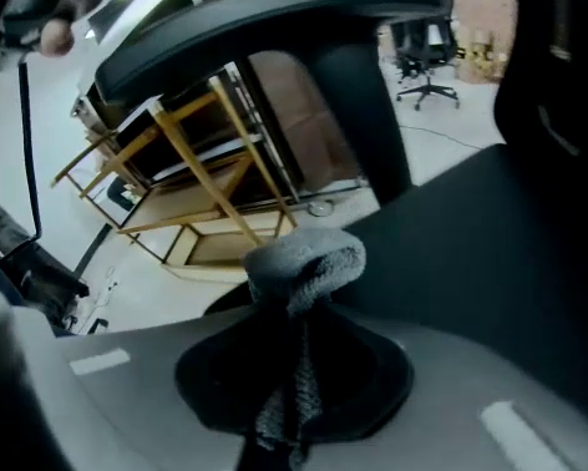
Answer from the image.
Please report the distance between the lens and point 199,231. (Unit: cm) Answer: 104.4 centimeters
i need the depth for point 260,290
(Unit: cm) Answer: 10.6 centimeters
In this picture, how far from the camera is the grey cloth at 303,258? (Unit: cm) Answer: 10.3 centimeters
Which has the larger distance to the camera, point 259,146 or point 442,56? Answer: point 442,56
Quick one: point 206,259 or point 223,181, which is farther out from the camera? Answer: point 206,259
